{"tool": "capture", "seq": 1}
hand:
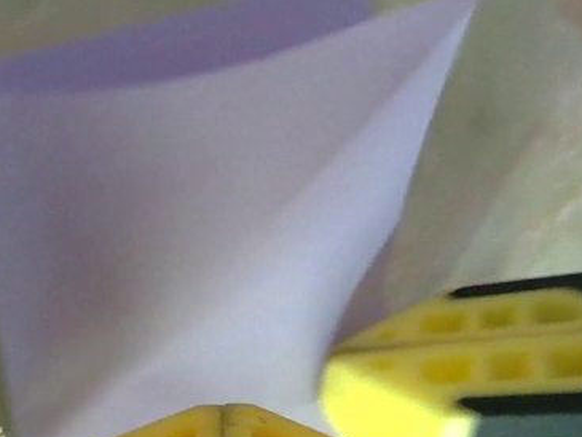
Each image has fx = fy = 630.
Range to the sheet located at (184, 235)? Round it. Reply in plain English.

The depth is 0.11m.

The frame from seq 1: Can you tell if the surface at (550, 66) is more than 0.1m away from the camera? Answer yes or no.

yes

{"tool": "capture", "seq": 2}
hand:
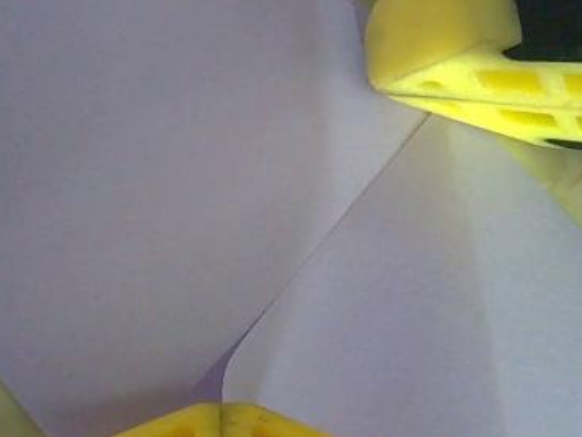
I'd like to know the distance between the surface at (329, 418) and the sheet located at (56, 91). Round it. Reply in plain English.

roughly 0.07m

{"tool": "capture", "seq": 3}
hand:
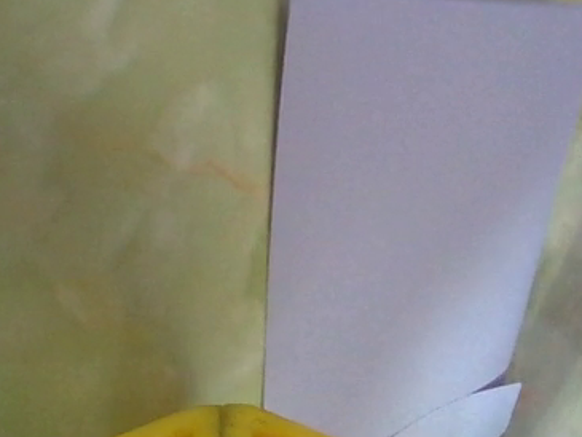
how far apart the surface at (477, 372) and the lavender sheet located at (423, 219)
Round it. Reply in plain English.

Looks like 0.07m.

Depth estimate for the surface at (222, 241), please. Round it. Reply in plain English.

It's 0.09m away.

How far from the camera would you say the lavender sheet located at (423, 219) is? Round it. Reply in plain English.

Approximately 0.14m.

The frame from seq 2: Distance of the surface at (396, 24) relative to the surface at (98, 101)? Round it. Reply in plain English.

Close to 0.05m.

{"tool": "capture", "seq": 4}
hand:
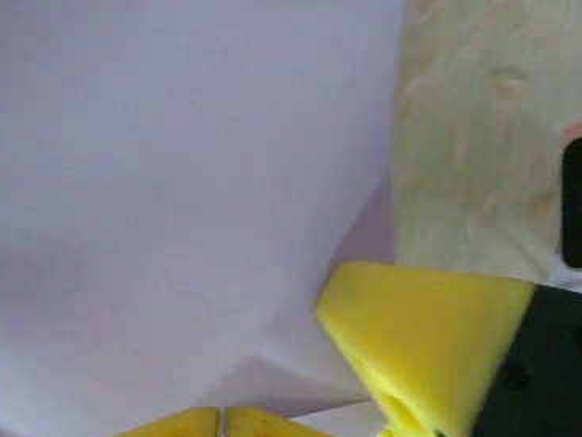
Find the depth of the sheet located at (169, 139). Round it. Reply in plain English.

It's about 0.13m away.

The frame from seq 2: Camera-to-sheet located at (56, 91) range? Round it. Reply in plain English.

It's 0.10m away.

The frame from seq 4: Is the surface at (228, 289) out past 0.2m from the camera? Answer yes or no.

no

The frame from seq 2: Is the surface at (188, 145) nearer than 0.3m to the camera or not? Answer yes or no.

yes

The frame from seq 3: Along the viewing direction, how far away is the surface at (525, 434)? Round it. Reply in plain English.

0.24m, roughly.

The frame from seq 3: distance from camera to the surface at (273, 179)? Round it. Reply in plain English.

That's 0.10m.

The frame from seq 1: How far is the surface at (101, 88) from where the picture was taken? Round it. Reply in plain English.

About 0.09m from the camera.

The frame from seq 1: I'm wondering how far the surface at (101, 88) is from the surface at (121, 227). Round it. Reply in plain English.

~0.02m

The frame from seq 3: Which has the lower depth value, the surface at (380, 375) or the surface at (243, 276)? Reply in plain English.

It looks like the surface at (243, 276) is nearer.

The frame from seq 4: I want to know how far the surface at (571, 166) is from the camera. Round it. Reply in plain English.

I'd estimate 0.20m.

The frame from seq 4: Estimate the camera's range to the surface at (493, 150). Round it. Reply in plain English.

Roughly 0.35m from the viewpoint.

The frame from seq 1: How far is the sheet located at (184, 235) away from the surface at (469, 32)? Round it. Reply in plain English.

Around 0.10m.

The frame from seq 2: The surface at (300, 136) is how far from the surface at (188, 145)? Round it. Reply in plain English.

approx 0.02m

